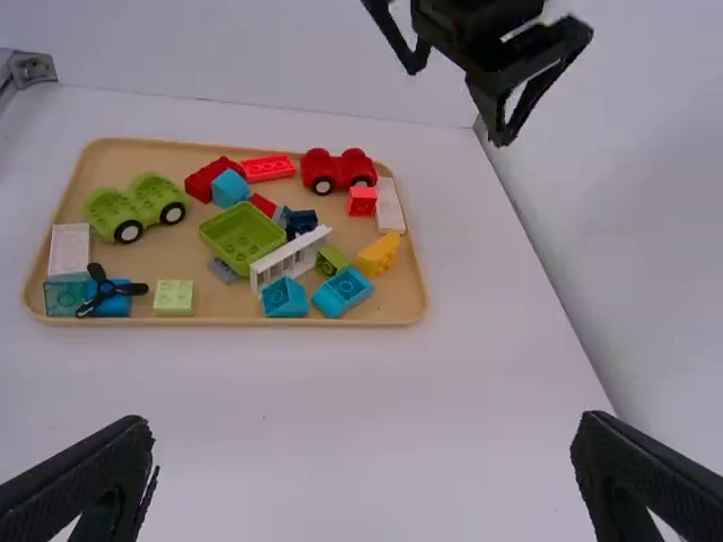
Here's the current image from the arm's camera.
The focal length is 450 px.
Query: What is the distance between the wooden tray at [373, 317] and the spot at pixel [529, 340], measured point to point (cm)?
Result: 17.5 cm
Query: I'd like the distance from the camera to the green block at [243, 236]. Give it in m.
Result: 0.453 m
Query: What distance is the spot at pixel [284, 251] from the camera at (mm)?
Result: 432 mm
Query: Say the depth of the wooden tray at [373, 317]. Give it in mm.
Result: 455 mm
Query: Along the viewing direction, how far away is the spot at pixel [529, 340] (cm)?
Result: 48.3 cm
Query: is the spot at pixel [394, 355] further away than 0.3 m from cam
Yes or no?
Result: Yes
